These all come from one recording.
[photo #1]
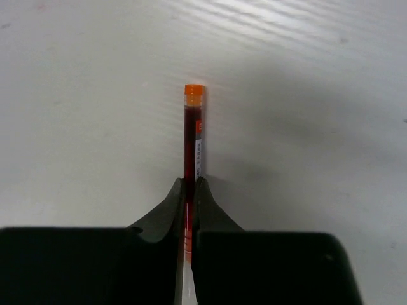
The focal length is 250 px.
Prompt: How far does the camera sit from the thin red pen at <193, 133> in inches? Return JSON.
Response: {"value_in": 5.4}

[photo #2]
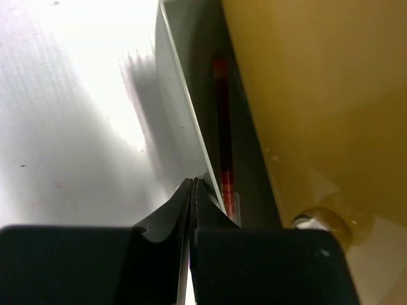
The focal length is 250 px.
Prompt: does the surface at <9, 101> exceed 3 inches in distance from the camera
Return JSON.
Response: {"value": true}

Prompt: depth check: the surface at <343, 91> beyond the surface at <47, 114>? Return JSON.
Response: {"value": false}

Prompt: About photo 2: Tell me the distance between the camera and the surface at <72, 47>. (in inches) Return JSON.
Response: {"value_in": 6.9}

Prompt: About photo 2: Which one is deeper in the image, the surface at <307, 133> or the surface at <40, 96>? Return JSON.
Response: {"value": "surface at <40, 96>"}

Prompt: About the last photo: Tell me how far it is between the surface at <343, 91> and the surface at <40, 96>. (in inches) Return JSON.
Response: {"value_in": 7.4}

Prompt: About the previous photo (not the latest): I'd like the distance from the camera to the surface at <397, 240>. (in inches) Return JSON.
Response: {"value_in": 5.6}

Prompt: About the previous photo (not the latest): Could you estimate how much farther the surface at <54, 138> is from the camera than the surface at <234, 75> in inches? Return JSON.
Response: {"value_in": 1.5}

